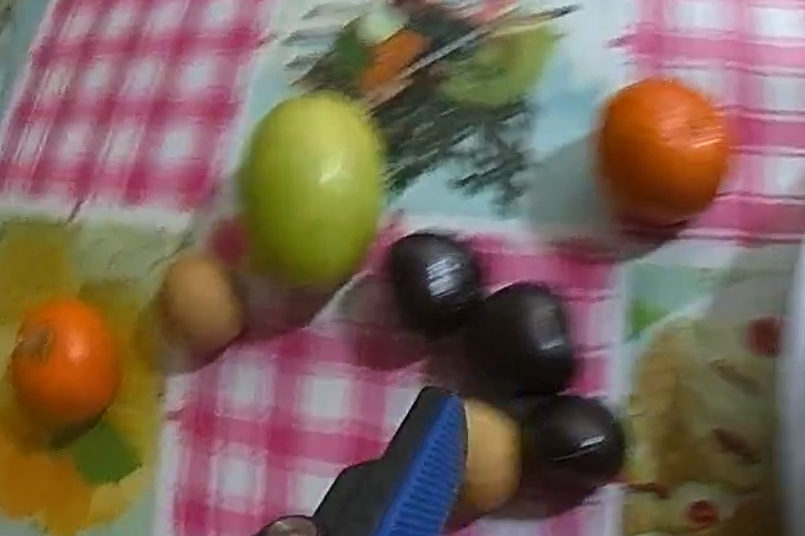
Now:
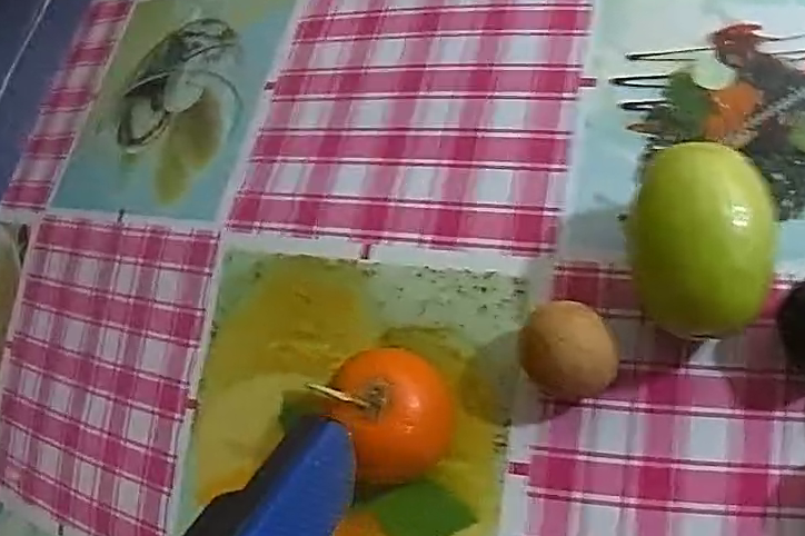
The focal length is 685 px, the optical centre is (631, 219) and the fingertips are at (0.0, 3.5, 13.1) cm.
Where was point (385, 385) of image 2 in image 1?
[48, 332]
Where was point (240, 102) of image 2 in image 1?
[8, 73]
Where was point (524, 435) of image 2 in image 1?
[178, 384]
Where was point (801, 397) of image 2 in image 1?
[417, 360]
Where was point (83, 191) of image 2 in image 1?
out of view
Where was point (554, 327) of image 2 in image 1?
[177, 279]
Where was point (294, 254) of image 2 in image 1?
[27, 213]
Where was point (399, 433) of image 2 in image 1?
[61, 376]
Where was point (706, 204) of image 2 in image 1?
[293, 157]
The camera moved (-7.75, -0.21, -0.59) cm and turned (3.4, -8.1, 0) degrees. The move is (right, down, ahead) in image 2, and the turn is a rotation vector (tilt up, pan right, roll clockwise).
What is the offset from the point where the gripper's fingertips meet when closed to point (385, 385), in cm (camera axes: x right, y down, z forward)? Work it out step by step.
In image 1: (48, 332)
Lens distortion: too large to triangulate
Depth ≈ 16.0 cm
Right of the camera ≈ -6.2 cm
Down from the camera ≈ 4.2 cm
Offset = (right, down, depth) - fingertips = (-6.2, 4.2, 16.0) - (0.0, 3.5, 13.1) = (-6.2, 0.7, 2.9) cm
Between the fingers? no
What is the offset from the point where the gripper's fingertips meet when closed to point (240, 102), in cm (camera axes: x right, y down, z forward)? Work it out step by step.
In image 1: (8, 73)
Lens distortion: too large to triangulate
Depth ≈ 23.5 cm
Right of the camera ≈ -15.4 cm
Down from the camera ≈ -4.6 cm
Offset = (right, down, depth) - fingertips = (-15.4, -4.6, 23.5) - (0.0, 3.5, 13.1) = (-15.4, -8.1, 10.4) cm
Between the fingers? no
